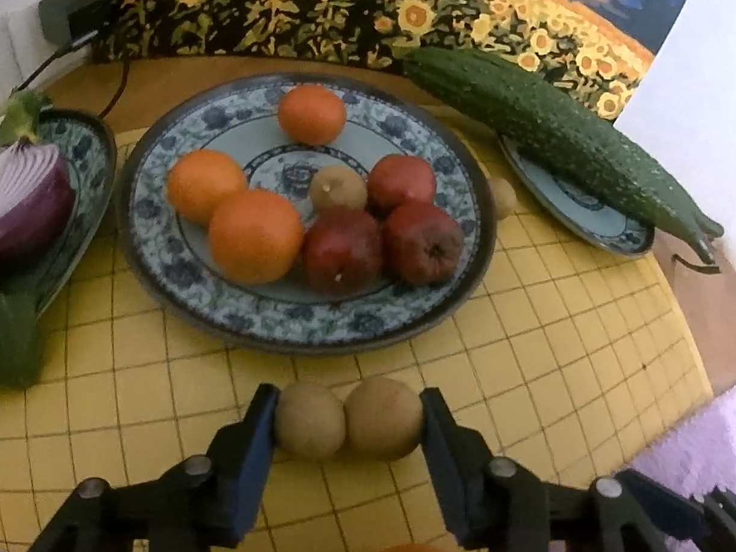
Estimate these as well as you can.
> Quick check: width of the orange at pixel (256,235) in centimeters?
It's about 3.4 centimetres across.
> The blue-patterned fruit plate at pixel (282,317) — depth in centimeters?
Its depth is about 13.5 centimetres.
